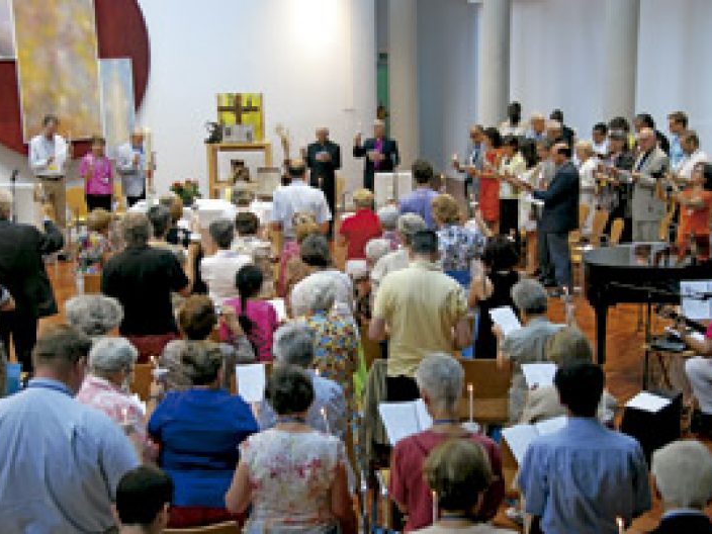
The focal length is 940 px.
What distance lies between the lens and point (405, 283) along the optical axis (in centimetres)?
488

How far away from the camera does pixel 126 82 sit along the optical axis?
13692 mm

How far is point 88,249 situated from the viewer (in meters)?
7.08

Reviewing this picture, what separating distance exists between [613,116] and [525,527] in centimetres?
956

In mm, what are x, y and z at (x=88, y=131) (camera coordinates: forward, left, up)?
(13417, 3830, 1933)

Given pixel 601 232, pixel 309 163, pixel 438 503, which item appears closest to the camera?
pixel 438 503

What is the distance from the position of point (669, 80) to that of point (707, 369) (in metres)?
8.52

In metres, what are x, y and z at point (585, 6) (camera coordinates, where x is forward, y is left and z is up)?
(15.11, -3.69, 4.19)

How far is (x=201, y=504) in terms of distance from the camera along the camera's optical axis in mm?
3453

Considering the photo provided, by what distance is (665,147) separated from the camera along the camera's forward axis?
11.0m

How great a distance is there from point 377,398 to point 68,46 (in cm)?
979

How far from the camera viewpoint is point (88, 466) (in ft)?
10.3

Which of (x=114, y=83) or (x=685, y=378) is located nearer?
(x=685, y=378)

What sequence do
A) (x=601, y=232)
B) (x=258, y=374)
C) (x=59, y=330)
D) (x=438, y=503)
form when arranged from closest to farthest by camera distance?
1. (x=438, y=503)
2. (x=59, y=330)
3. (x=258, y=374)
4. (x=601, y=232)

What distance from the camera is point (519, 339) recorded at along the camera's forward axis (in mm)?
4655

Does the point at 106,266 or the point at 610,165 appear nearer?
the point at 106,266

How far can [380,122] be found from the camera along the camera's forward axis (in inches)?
535

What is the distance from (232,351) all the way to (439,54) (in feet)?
52.4

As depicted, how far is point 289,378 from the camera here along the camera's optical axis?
10.7ft

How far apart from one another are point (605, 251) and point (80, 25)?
8.76m

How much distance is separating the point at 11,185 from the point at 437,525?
885 centimetres

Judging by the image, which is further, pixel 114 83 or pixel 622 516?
pixel 114 83

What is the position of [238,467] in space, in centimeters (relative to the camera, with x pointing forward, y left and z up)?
(320, 40, -69)
